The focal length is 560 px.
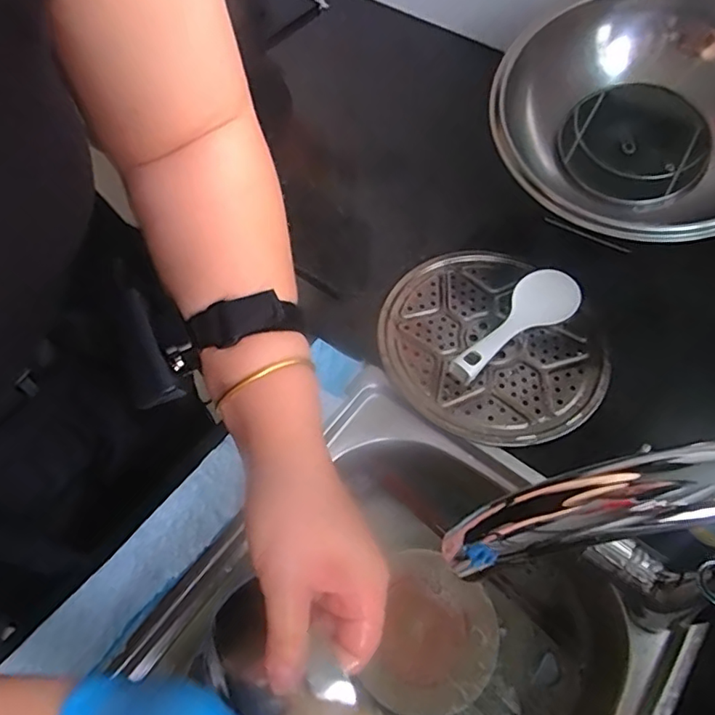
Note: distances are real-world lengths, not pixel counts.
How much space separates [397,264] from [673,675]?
1.569ft

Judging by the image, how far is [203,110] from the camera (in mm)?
305

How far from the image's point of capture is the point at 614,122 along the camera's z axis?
0.68 metres

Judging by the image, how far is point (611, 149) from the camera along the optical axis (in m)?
0.67

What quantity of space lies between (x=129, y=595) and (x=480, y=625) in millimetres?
323

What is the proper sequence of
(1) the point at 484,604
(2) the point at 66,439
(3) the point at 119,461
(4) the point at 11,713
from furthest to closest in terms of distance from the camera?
(1) the point at 484,604, (3) the point at 119,461, (2) the point at 66,439, (4) the point at 11,713

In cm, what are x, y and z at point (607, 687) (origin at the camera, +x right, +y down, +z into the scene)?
(22.6, 29.9, 51.0)

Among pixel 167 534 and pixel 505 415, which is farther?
pixel 505 415

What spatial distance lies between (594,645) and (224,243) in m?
0.49

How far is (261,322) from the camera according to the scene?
1.068ft

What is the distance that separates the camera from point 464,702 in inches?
20.18

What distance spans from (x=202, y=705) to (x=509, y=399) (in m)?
0.40

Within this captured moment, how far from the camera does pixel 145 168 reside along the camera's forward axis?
336 mm

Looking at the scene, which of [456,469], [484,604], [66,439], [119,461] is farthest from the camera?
[456,469]

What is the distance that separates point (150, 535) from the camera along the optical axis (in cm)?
51.1

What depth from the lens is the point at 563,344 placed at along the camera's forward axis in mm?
609

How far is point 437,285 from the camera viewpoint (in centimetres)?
65.1

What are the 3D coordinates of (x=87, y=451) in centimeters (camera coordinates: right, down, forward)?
(-21.0, 7.3, 43.6)

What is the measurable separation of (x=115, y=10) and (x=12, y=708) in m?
0.32

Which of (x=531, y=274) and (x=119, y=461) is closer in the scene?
(x=119, y=461)

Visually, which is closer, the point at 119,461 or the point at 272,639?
the point at 272,639

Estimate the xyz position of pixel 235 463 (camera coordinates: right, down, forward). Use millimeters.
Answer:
(-119, 103, 545)

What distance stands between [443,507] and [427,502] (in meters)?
0.02
